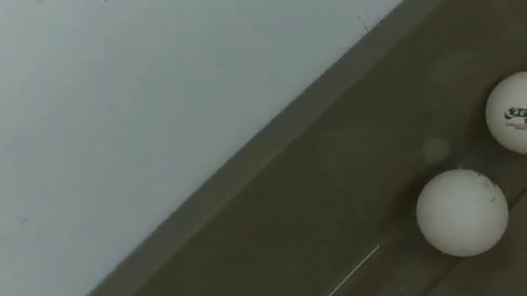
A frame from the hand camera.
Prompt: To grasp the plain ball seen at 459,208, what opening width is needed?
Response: ~4 cm

